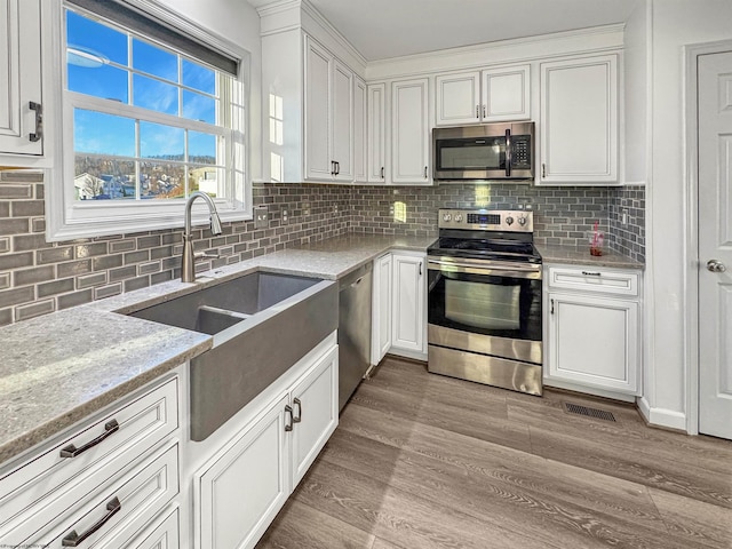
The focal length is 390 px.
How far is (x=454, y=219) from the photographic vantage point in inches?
134

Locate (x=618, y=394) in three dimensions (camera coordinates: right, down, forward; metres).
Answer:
(1.66, 0.79, 2.56)

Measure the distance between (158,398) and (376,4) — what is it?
2.44 metres

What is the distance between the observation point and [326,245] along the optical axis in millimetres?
3061

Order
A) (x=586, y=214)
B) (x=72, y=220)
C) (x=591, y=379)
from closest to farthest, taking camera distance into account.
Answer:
1. (x=72, y=220)
2. (x=591, y=379)
3. (x=586, y=214)

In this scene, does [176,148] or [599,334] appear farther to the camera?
[599,334]

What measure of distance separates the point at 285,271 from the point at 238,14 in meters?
1.48

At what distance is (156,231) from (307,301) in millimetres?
799

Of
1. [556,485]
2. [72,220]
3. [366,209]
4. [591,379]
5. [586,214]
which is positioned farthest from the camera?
[366,209]

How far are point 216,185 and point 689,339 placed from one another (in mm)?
2819

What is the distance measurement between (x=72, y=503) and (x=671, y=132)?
2.90 m

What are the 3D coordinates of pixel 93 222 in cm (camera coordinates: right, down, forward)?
(-106, -20, 151)

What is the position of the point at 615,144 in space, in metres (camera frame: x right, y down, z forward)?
(1.72, -0.89, 2.66)

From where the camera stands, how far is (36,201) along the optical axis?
1.32 m

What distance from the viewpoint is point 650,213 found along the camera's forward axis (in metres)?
2.19

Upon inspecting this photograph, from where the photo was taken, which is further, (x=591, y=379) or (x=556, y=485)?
(x=591, y=379)

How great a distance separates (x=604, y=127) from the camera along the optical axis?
8.84 feet

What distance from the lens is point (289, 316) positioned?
1.51 m

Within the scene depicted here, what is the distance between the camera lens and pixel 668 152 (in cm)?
213

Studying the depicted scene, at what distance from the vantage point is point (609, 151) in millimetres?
2686

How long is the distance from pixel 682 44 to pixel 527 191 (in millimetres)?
1321

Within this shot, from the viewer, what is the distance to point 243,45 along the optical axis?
88.1 inches
